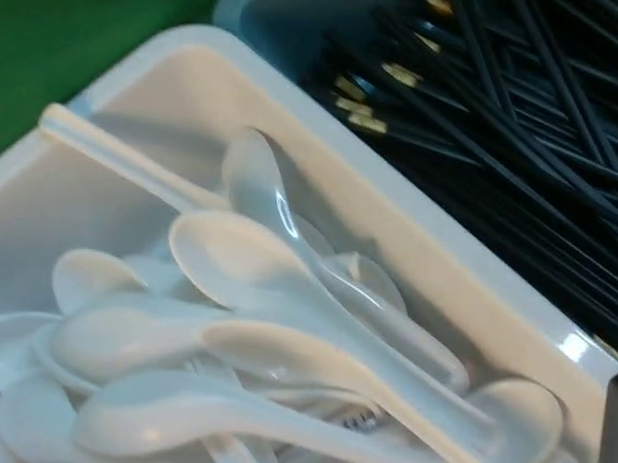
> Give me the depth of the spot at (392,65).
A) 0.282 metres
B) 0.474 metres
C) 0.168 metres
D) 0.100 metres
B) 0.474 metres
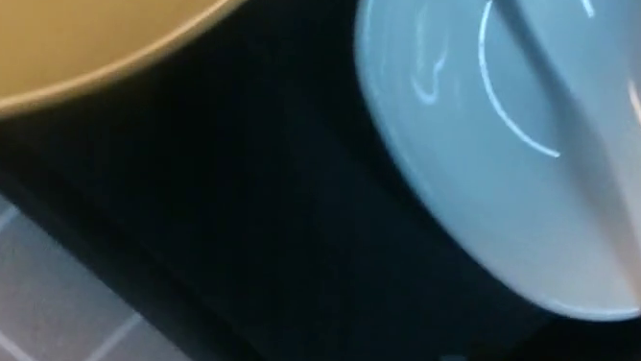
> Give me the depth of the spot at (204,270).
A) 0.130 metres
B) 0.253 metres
B) 0.253 metres
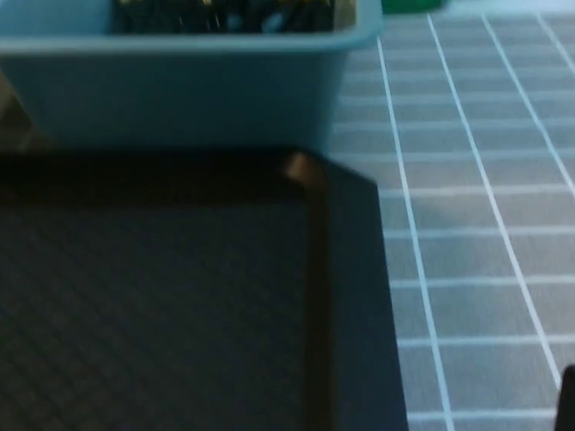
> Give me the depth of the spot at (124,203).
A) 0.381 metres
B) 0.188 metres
A) 0.381 metres
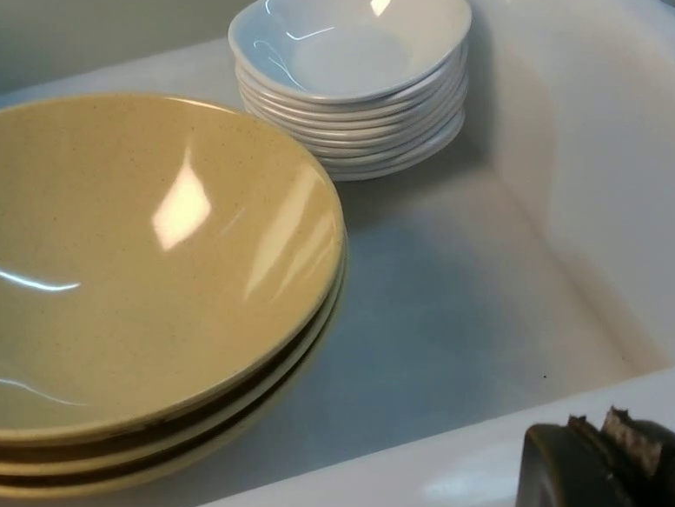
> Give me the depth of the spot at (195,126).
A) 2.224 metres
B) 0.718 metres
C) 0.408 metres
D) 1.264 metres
C) 0.408 metres
